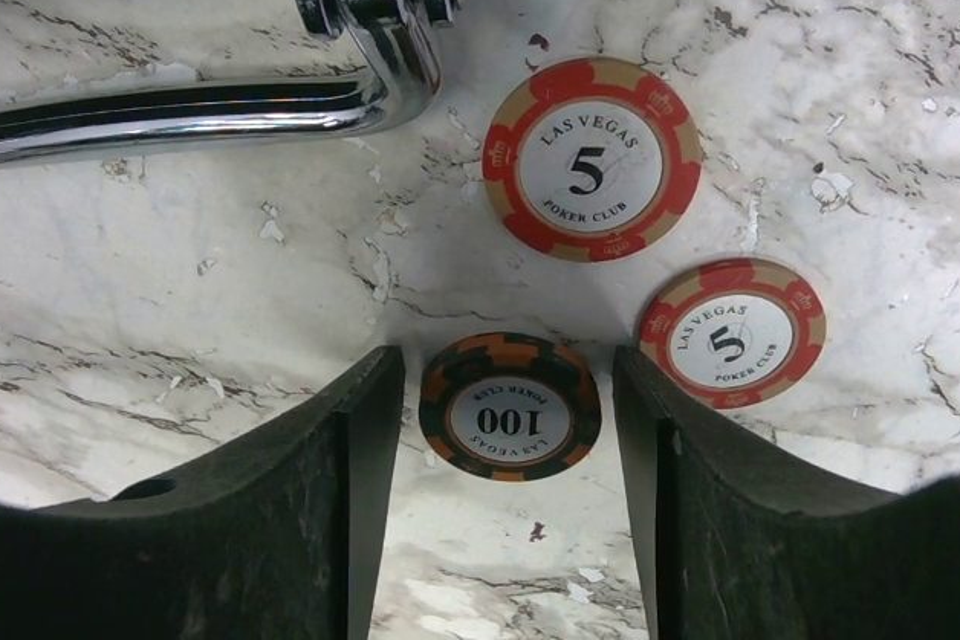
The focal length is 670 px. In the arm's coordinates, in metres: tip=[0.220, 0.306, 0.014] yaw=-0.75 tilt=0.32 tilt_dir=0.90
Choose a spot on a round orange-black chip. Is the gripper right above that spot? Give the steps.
Round orange-black chip: at (509, 411)
Spot straight below the gripper: (510, 361)
Error right in the image ≈ 0.000 m
Error up in the image ≈ -0.010 m
Image right, in the arm's axes = (cos(yaw), sin(yaw)) = (cos(-0.75), sin(-0.75)) = (0.732, -0.682)
Image up, in the arm's axes = (-sin(yaw), cos(yaw)) = (0.682, 0.732)
Move = error right · image right + error up · image up = 0.000 · (0.732, -0.682) + (-0.010) · (0.682, 0.732) = (-0.007, -0.007) m
Target = tip + move = (0.220, 0.306) + (-0.007, -0.007) = (0.213, 0.299) m
Length of the move = √((-0.007)² + (-0.007)²) = 0.010 m
Lined up (within 0.02 m)? 0.010 < 0.02, so yes
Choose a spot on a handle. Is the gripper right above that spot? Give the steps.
Handle: at (356, 106)
Spot straight below the gripper: (510, 361)
Error right in the image ≈ -0.023 m
Error up in the image ≈ 0.061 m
Image right, in the arm's axes = (cos(yaw), sin(yaw)) = (cos(-0.75), sin(-0.75)) = (0.732, -0.682)
Image up, in the arm's axes = (-sin(yaw), cos(yaw)) = (0.682, 0.732)
Move = error right · image right + error up · image up = -0.023 · (0.732, -0.682) + 0.061 · (0.682, 0.732) = (0.025, 0.060) m
Target = tip + move = (0.220, 0.306) + (0.025, 0.060) = (0.245, 0.366) m
Length of the move = √(0.025² + 0.060²) = 0.065 m
Lined up (within 0.02 m)? 0.065 ≥ 0.02, so no
